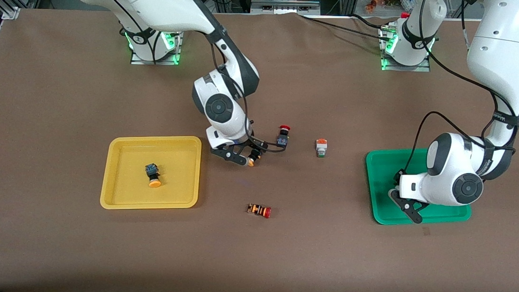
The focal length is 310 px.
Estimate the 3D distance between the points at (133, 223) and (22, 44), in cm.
93.7
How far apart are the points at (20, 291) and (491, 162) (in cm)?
139.5
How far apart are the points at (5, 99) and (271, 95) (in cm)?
103.6
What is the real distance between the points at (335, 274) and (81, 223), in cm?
86.5
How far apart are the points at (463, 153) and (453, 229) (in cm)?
44.5
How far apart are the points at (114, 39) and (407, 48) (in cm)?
118.6
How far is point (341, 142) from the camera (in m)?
1.142
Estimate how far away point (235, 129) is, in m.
0.788
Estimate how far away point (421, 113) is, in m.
1.180
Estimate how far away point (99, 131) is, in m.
1.154
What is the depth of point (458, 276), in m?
0.995
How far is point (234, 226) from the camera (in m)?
1.045
